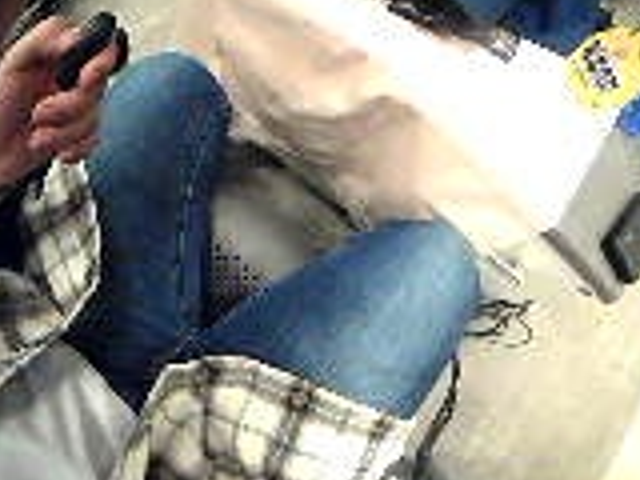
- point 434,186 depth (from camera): 0.367 metres.
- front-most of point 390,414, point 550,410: Point 390,414.
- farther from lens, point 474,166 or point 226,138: Point 226,138.
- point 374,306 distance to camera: 0.268 metres.
